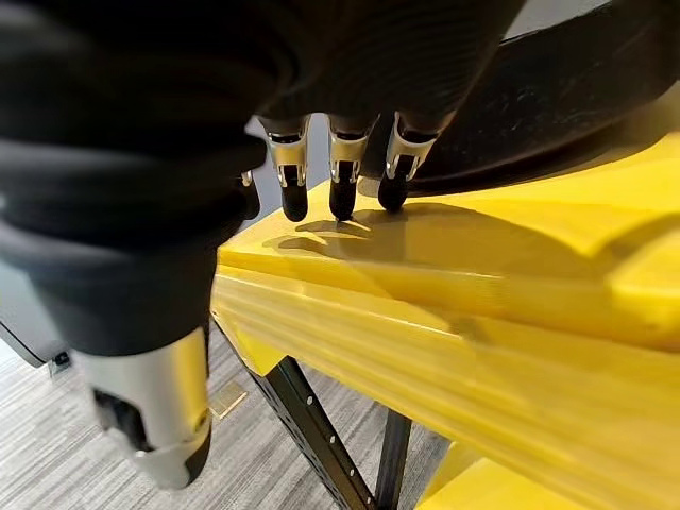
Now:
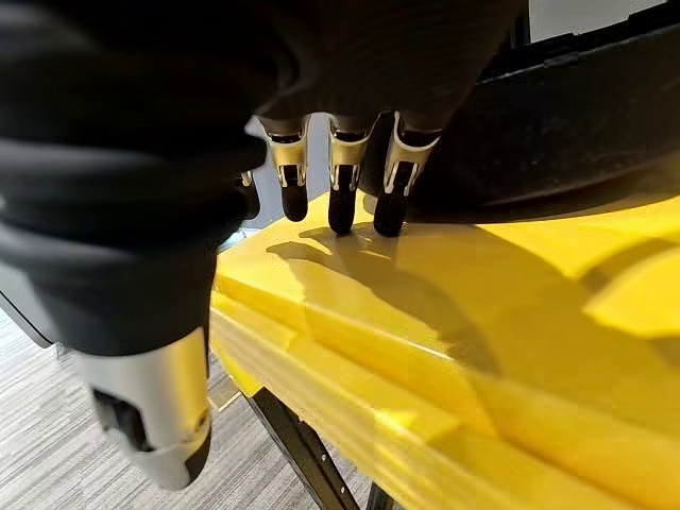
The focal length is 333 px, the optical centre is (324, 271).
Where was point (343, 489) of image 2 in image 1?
[353, 471]
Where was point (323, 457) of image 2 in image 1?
[332, 438]
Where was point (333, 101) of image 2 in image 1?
on the gripper
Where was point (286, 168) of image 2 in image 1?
on the gripper
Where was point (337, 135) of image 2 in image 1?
on the gripper
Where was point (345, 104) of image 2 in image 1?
on the gripper
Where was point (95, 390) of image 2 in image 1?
on the gripper
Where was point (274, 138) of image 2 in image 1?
on the gripper
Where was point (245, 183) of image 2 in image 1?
on the gripper
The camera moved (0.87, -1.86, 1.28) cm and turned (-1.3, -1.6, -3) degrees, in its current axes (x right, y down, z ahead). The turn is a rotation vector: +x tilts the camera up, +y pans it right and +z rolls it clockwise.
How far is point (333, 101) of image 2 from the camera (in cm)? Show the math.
Same point in image 1: it moves with the camera, so can't triangulate
Estimated depth ≈ 8.2 cm
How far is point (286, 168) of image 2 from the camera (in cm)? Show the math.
Same point in image 1: it moves with the camera, so can't triangulate
Estimated depth ≈ 14.9 cm
